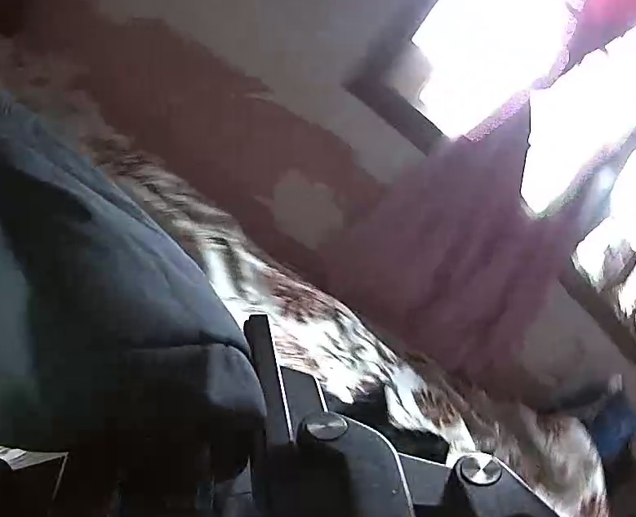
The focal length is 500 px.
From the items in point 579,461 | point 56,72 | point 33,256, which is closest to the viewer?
point 33,256

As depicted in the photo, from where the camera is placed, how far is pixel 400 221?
4.390 ft

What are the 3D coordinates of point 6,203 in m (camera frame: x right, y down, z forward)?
(-0.062, -0.010, 0.087)

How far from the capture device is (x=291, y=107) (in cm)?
126.2

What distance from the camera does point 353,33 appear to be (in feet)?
4.031

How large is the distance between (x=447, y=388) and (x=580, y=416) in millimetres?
614

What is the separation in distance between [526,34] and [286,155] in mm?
811

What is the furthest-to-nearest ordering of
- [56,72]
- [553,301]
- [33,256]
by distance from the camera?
[553,301]
[56,72]
[33,256]

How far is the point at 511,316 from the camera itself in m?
1.439

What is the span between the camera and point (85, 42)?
112.2 cm

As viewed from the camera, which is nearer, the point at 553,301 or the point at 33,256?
the point at 33,256

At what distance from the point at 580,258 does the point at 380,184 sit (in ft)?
2.666

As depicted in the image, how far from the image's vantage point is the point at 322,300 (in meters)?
1.101

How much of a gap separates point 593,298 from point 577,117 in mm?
609

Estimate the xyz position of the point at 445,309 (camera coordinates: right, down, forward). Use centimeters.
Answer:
(36.4, 14.7, 139.9)

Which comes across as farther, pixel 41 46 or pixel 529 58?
pixel 529 58

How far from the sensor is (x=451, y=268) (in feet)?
4.495

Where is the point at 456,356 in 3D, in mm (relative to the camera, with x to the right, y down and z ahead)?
(416, 293, 1438)

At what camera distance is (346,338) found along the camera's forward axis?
1042 millimetres

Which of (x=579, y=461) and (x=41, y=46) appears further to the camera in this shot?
(x=579, y=461)

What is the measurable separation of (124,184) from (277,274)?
37.5cm

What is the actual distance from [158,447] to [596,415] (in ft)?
5.897

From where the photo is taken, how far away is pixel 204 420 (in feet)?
0.268
